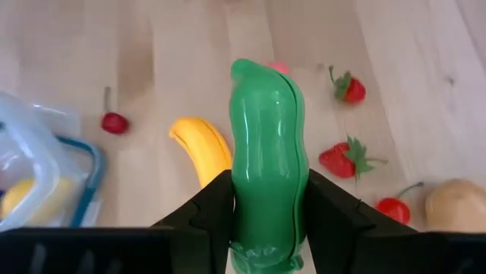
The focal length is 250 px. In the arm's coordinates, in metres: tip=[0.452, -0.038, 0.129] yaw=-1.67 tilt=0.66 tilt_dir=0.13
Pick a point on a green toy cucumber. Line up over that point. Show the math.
Green toy cucumber: at (267, 153)
Going straight down, the gripper lands at: (268, 182)
Error right in the picture ≈ 0.003 m
Error up in the picture ≈ 0.006 m
Picture right, in the arm's axes = (cos(yaw), sin(yaw)) = (cos(-1.67), sin(-1.67)) = (-0.099, -0.995)
Picture up, in the arm's axes = (-sin(yaw), cos(yaw)) = (0.995, -0.099)
Move = error right × picture right + error up × picture up = 0.003 × (-0.099, -0.995) + 0.006 × (0.995, -0.099) = (0.006, -0.004) m
New position = tip + move = (0.452, -0.038) + (0.006, -0.004) = (0.458, -0.042) m
Length of the move = √(0.006² + (-0.004)²) = 0.007 m
Lined up to begin with (within 0.02 m)? 0.007 < 0.02, so yes
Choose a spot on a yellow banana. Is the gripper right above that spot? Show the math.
Yellow banana: at (203, 148)
Going straight down, the gripper lands at: (268, 182)
Error right in the picture ≈ -0.066 m
Error up in the picture ≈ 0.043 m
Picture right, in the arm's axes = (cos(yaw), sin(yaw)) = (cos(-1.67), sin(-1.67)) = (-0.099, -0.995)
Picture up, in the arm's axes = (-sin(yaw), cos(yaw)) = (0.995, -0.099)
Move = error right × picture right + error up × picture up = -0.066 × (-0.099, -0.995) + 0.043 × (0.995, -0.099) = (0.049, 0.061) m
New position = tip + move = (0.452, -0.038) + (0.049, 0.061) = (0.501, 0.023) m
Length of the move = √(0.049² + 0.061²) = 0.078 m
Lined up (within 0.02 m)? 0.078 ≥ 0.02, so no
